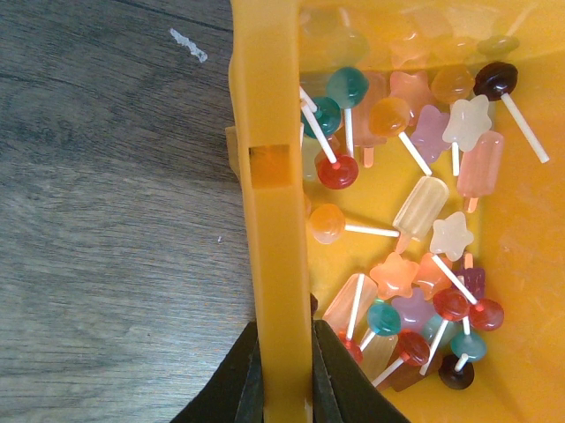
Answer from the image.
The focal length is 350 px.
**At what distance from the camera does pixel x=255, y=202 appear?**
About 6.2 centimeters.

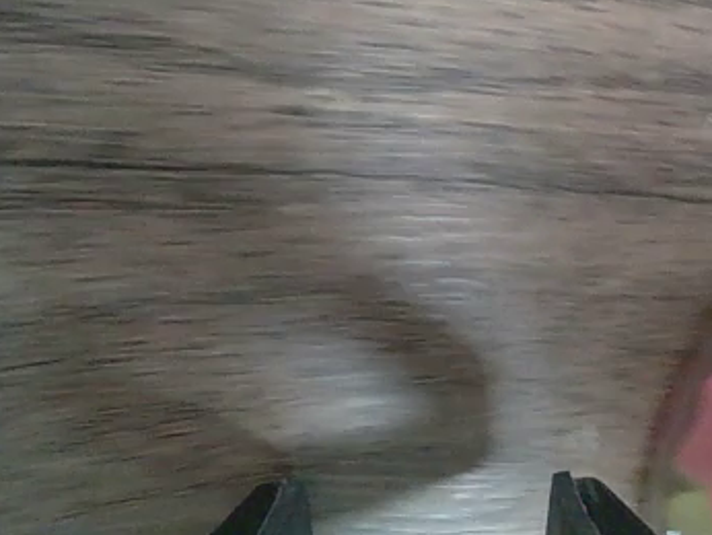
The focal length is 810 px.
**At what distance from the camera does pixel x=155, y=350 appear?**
About 8.9 centimeters.

